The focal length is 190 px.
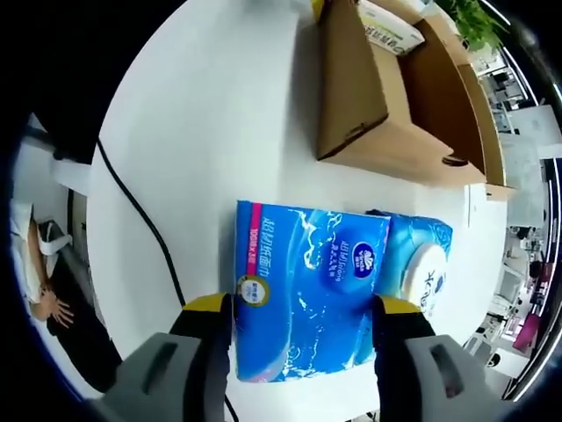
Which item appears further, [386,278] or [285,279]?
[386,278]

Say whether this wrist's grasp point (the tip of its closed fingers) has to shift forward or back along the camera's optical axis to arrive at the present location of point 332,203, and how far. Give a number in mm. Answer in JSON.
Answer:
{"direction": "forward", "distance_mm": 33}

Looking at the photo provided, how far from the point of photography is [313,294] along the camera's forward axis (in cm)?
9.7

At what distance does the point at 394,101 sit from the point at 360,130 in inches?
6.19

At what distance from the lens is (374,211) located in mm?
141

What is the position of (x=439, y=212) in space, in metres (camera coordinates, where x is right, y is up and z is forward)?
(0.206, 0.002, 0.203)

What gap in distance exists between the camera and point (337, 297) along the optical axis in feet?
0.331

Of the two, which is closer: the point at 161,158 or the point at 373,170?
the point at 161,158

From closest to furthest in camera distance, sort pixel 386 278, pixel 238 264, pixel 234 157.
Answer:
pixel 238 264 < pixel 386 278 < pixel 234 157

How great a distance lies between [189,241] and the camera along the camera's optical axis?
0.431ft

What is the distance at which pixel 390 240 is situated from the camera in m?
0.115

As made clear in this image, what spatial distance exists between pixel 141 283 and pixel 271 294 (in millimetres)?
133

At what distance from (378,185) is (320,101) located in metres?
0.102

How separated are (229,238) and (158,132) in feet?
0.384

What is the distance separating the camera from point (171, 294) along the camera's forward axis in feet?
0.415

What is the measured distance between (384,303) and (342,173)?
0.115 m

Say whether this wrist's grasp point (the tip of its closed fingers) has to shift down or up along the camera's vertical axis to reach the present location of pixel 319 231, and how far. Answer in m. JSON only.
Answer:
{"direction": "up", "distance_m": 0.046}

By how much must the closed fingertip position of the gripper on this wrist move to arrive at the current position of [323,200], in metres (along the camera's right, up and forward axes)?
(0.014, 0.067, 0.031)

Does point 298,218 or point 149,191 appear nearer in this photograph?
point 298,218

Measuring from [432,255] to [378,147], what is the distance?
9.2 centimetres

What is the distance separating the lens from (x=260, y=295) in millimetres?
91

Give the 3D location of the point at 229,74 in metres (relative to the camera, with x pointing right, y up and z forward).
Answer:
(-0.062, 0.134, 0.133)

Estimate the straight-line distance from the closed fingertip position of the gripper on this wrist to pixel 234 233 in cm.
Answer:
7.2

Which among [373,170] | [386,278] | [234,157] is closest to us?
[386,278]

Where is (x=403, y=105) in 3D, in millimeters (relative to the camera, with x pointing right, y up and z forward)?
(143, 142, 181)

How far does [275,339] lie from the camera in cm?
9.3

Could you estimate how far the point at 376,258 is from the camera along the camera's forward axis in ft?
0.349
